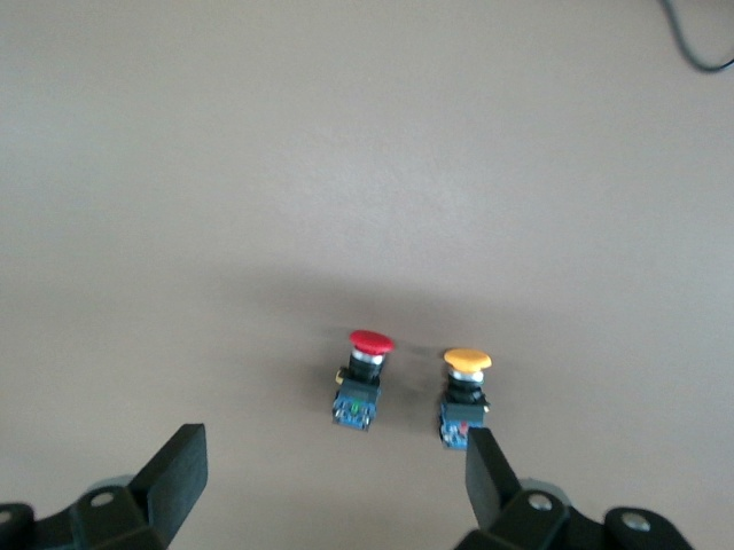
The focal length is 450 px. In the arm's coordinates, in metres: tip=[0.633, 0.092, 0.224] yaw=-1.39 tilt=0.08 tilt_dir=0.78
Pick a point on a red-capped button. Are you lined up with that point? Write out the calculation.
Red-capped button: pixel (371, 343)
Where the gripper would land: (366, 335)
Offset right in the picture ≈ 0.004 m
Offset up in the picture ≈ -0.005 m
Picture right, in the arm's axes = (cos(yaw), sin(yaw)) = (cos(-1.39), sin(-1.39)) = (0.180, -0.984)
Picture up, in the arm's axes = (-sin(yaw), cos(yaw)) = (0.984, 0.180)
Move = offset right * picture right + offset up * picture up = 0.004 * (0.180, -0.984) + (-0.005) * (0.984, 0.180) = (-0.004, -0.005) m
Goal = tip + move = (0.633, 0.092) + (-0.004, -0.005) = (0.629, 0.087) m
Distance to move = sqrt((-0.004)^2 + (-0.005)^2) = 0.006 m
Lined up (within 0.02 m)? 0.006 < 0.02, so yes
